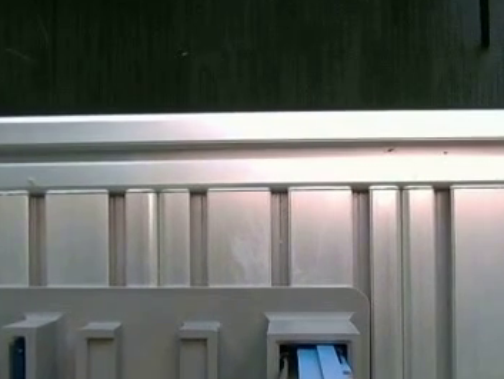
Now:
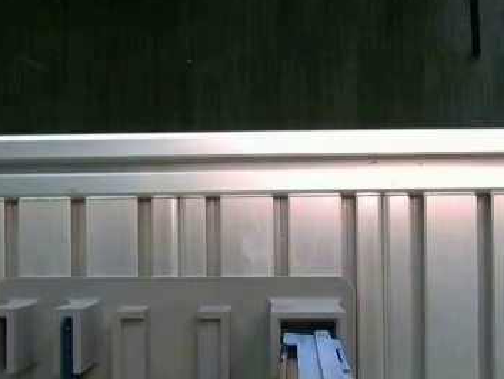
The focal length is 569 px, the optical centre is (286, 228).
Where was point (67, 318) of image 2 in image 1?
[19, 338]
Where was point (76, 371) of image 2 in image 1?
out of view
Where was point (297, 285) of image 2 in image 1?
[299, 297]
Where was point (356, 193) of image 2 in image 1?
[370, 187]
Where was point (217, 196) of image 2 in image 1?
[204, 190]
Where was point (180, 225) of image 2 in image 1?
[159, 225]
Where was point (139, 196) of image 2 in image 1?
[110, 190]
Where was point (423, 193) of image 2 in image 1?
[450, 187]
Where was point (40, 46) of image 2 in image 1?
[28, 38]
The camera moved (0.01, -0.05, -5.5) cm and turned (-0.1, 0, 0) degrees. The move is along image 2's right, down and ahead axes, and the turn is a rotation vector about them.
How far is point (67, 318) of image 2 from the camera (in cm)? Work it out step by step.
In image 1: (19, 338)
Lens distortion: small
Without the rotation = (19, 338) rotated by (0.1, 0, 0) degrees = (19, 337)
Disparity in x = 19 - 67 = -48 px
Pixels from centre = 19 - 286 = -267 px
Depth = (focal length * move right - pixels from centre * move ahead) / disparity = (569 * 0.01 - (-267) * (-5.5)) / (-48) = (5.69 - 1468.5) / (-48) = -1462.81 / (-48) = 30.5 cm
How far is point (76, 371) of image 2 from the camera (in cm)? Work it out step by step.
In image 1: out of view, so can't triangulate
Depth by eye ≈ 30.0 cm
